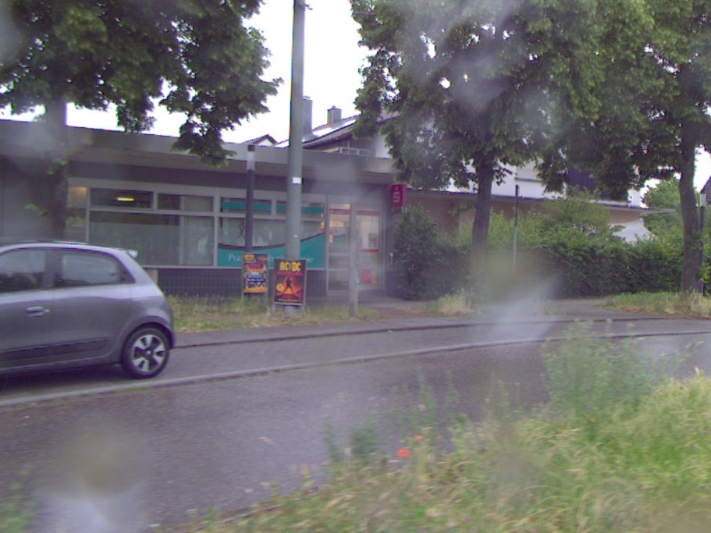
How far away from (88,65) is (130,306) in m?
6.31

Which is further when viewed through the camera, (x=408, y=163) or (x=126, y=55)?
(x=408, y=163)

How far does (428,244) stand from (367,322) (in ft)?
29.5

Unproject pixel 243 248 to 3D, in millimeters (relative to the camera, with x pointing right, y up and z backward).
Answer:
(-2545, 400, -17615)

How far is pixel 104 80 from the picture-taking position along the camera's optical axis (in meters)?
13.7

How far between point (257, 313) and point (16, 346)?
22.5 ft

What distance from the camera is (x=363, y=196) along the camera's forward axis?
23.1 m

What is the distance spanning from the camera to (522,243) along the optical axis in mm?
24849

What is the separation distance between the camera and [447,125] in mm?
18060

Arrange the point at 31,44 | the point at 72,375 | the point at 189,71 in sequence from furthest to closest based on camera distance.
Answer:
the point at 189,71 > the point at 31,44 > the point at 72,375

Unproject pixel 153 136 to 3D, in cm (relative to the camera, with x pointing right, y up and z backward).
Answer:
(-484, 303, -1864)

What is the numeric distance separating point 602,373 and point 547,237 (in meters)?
21.3

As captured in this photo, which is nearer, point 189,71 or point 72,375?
point 72,375

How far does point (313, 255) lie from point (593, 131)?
335 inches

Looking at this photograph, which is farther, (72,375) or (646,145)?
(646,145)

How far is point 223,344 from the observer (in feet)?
36.8

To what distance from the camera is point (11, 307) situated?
25.8 feet

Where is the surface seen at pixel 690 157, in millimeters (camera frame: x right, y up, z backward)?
(9844, 3079, -22127)

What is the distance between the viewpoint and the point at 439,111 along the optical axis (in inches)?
682

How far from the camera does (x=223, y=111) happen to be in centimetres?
1463

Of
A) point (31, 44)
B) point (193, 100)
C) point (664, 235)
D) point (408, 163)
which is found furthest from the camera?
point (664, 235)

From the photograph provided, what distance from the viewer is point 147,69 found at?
1354cm

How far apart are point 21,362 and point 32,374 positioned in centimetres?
71
